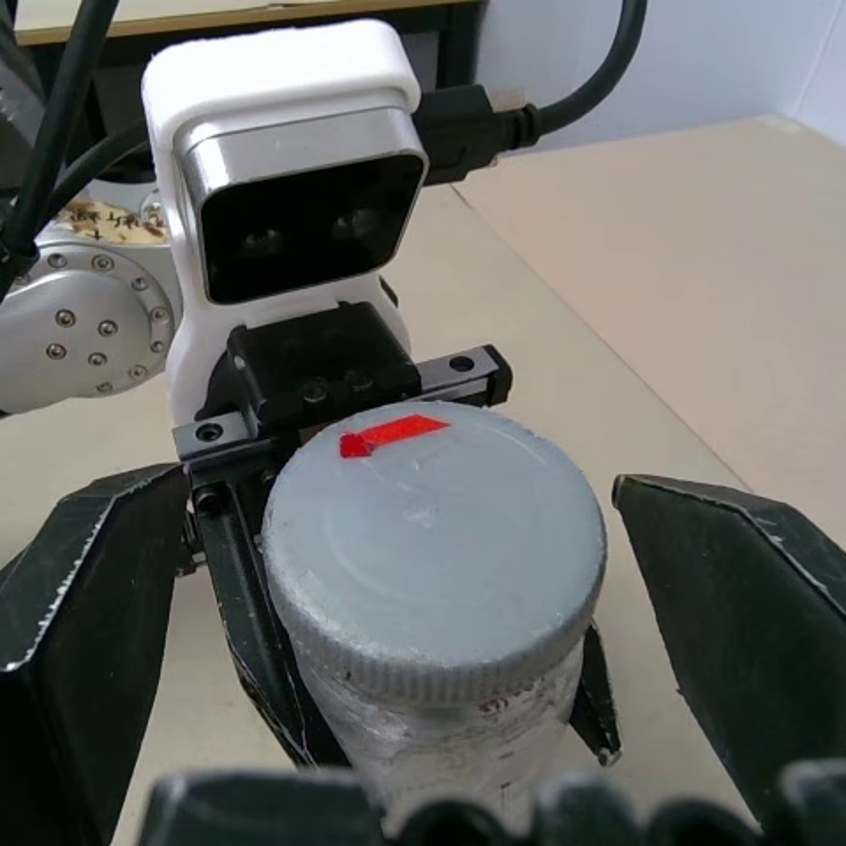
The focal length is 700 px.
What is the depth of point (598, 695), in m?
0.11
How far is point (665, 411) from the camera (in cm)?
41.0
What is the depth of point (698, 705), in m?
0.08
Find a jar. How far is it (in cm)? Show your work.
Pixel: (432, 600)
Endpoints: (272, 597), (591, 617)
Size in pixels = sqrt((591 - 272)^2 + (617 - 597)^2) = 320 px
True size ≈ 4.1 cm
Depth = focal length * true size / size in pixels = 700 * 4.1 / 320 = 9.0 cm
